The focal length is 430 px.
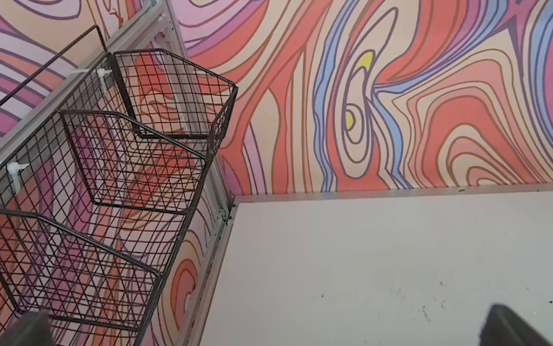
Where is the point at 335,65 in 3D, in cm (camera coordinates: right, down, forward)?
(9.6, -16.8, 68.6)

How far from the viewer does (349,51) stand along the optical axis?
0.669 metres

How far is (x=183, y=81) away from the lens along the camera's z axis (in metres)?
0.704

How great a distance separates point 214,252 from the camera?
81.2cm

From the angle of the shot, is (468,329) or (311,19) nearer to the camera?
(468,329)

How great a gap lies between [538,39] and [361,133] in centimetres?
29.5

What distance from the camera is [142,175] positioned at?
0.615m

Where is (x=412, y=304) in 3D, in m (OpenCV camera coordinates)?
(0.184, 0.162, 0.632)

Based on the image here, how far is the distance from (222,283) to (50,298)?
0.312 m

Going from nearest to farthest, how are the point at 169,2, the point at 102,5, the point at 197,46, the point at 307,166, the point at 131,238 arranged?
the point at 102,5 < the point at 131,238 < the point at 169,2 < the point at 197,46 < the point at 307,166

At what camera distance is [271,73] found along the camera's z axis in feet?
2.317

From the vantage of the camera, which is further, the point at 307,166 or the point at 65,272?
the point at 307,166

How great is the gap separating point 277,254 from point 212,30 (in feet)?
1.186

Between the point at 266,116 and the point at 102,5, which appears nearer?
the point at 102,5

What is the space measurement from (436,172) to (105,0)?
0.605 m

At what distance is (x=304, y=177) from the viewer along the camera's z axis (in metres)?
0.830

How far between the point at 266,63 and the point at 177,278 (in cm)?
35.8

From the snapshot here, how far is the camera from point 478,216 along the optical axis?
71.7cm

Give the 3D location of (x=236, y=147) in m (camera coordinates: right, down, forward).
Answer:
(-0.077, -0.050, 0.808)

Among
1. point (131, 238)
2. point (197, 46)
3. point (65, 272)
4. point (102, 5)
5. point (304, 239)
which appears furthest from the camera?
point (304, 239)

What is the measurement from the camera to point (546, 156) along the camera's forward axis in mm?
734

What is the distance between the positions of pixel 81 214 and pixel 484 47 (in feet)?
1.969

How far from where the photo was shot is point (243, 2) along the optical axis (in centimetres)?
63.4
